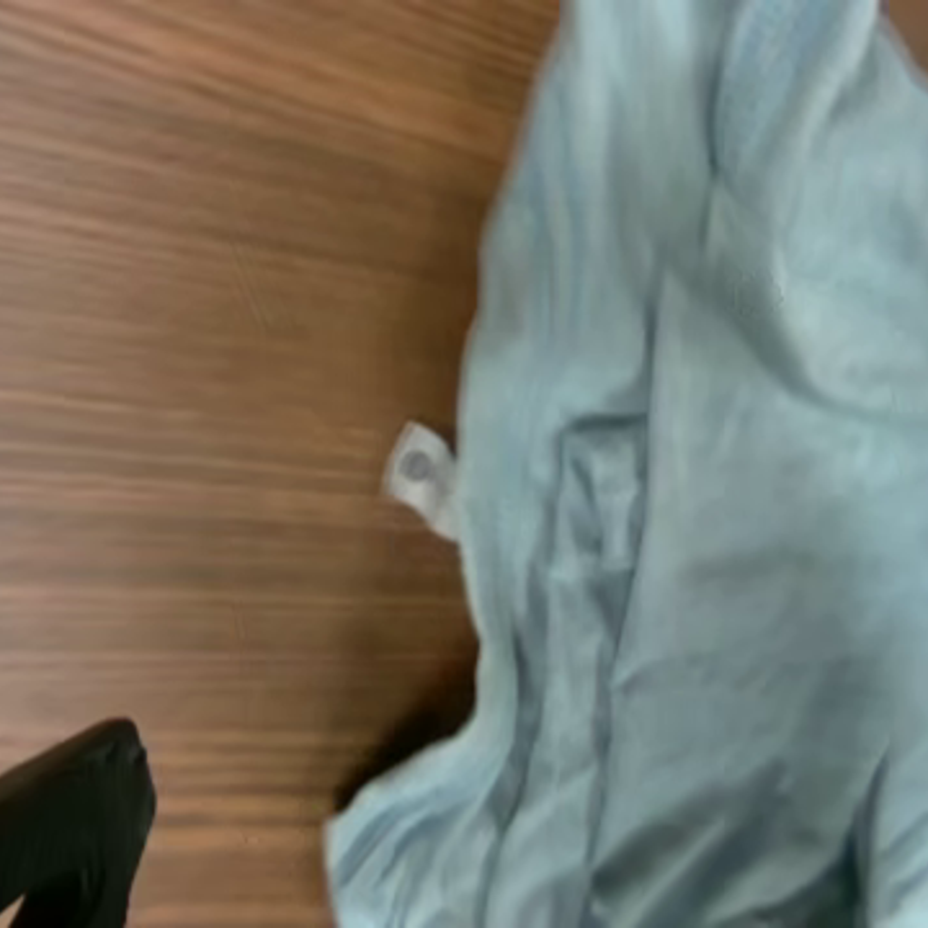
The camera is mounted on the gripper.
From this vantage point, how far off is the cloth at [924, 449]? (in centimetres) Round it. Just the number.
Answer:
22
how much further forward from the gripper tips to the small white label
(in centimetres) Round it. Just the number.
Answer:
8
left/right distance from the fingertips to the cloth
(in centimetres) Round it. Just the number. Count right as positive.
Answer:
10
The gripper must shift which way to line up with the small white label, left or right?
Answer:
left
